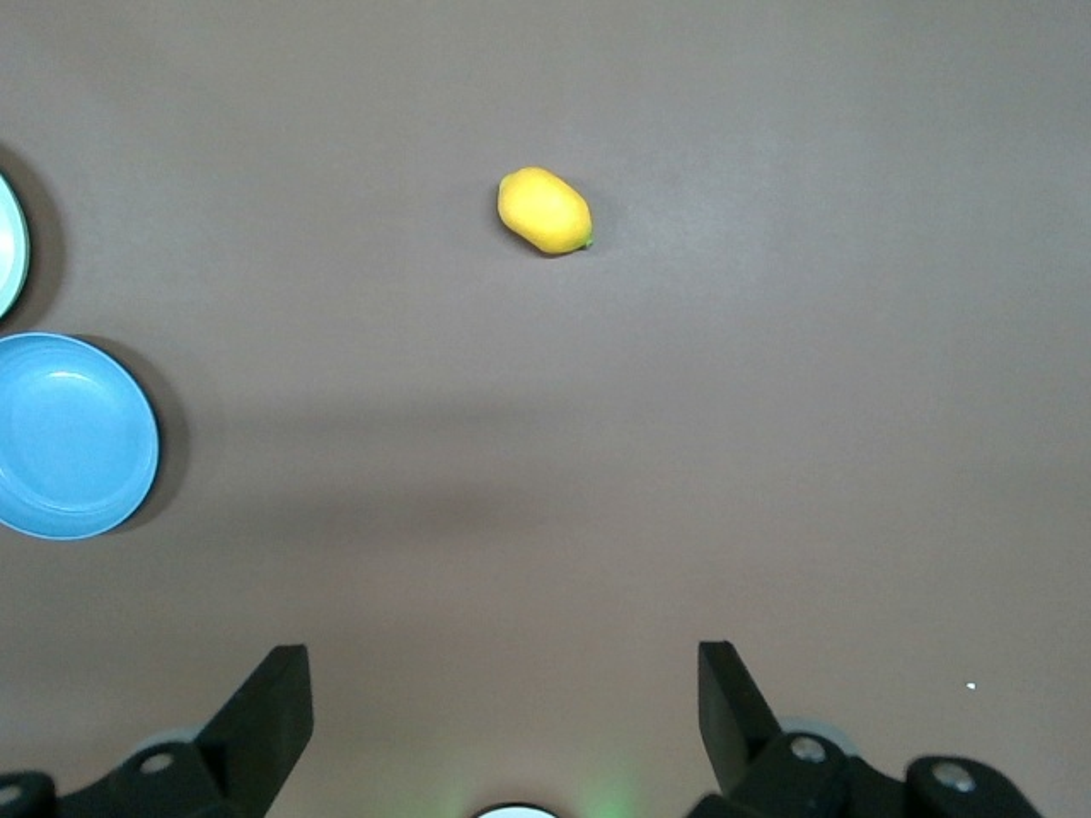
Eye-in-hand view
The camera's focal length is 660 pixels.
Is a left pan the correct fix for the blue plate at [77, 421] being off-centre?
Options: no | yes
yes
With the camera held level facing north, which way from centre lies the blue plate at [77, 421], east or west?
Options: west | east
west
